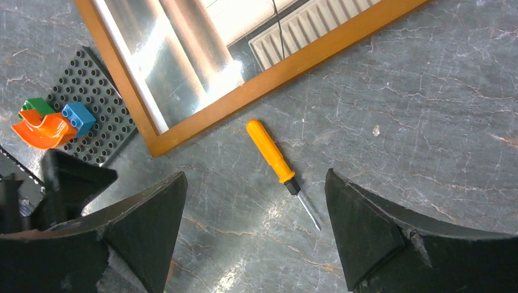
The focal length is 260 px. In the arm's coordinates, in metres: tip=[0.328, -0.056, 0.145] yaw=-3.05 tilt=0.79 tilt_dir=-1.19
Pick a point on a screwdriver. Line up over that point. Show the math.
Screwdriver: pixel (256, 130)
Where the gripper would land: (291, 145)
Gap right in the picture ≈ -0.036 m
Gap up in the picture ≈ 0.016 m
Picture right, in the arm's axes = (cos(yaw), sin(yaw)) = (cos(-3.05), sin(-3.05)) = (-0.996, -0.091)
Picture up, in the arm's axes = (-sin(yaw), cos(yaw)) = (0.091, -0.996)
Move = gap right × picture right + gap up × picture up = -0.036 × (-0.996, -0.091) + 0.016 × (0.091, -0.996) = (0.037, -0.013) m
Target = tip + move = (0.328, -0.056) + (0.037, -0.013) = (0.365, -0.069) m
Length of the move = √(0.037² + (-0.013)²) = 0.039 m
Lined up already (within 0.02 m)? 0.039 ≥ 0.02, so no
